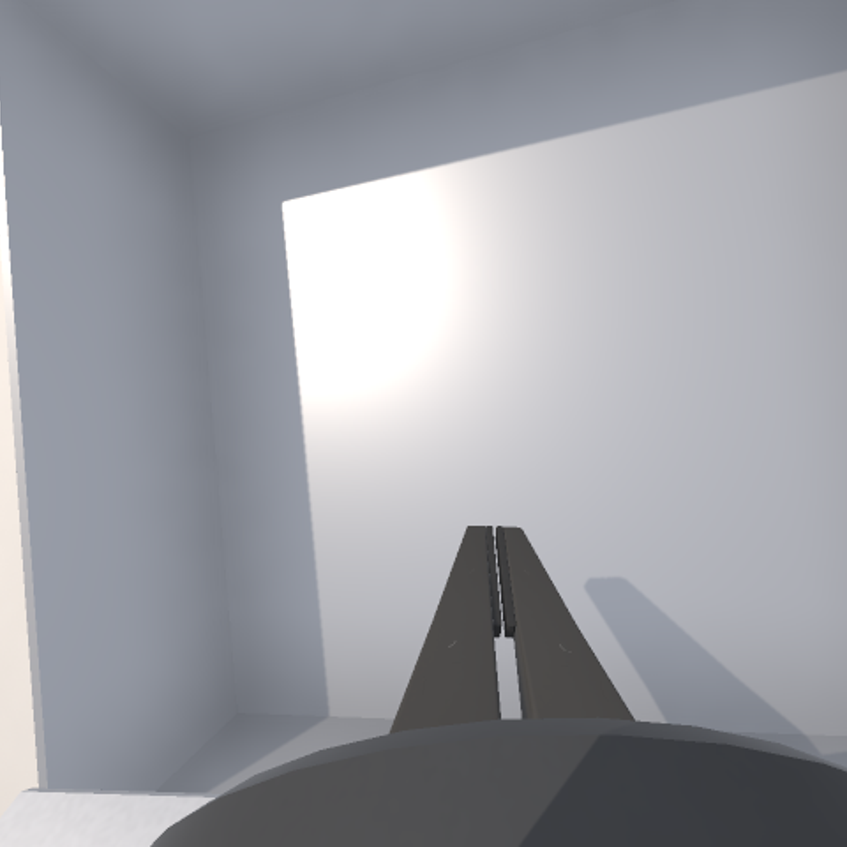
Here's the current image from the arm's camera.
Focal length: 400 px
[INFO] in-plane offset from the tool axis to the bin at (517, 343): 1.0 cm right, then 3.2 cm up.
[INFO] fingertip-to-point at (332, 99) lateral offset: 5.6 cm left.
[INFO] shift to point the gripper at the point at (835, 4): 10.0 cm right, then 12.4 cm up.
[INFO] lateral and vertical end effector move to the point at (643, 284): 4.9 cm right, then 5.0 cm up.
